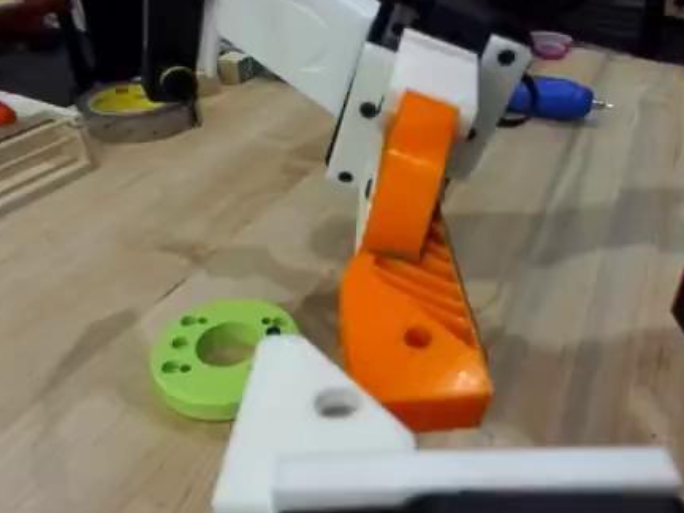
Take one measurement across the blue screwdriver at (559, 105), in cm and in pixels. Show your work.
Physical span ≈ 4.6 cm
Edges: (557, 120), (564, 79)
Span in the image = sqrt((564 - 557)^2 + (120 - 79)^2) = 42 px
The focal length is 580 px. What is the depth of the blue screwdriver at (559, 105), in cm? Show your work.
Depth = focal length * physical span / span in the image = 580 * 4.6 / 42 = 63.5 cm
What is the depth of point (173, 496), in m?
0.294
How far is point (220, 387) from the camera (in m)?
0.326
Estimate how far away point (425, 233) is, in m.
0.184
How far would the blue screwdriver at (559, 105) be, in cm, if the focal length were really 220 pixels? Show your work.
Depth = focal length * physical span / span in the image = 220 * 4.6 / 42 = 24.1 cm
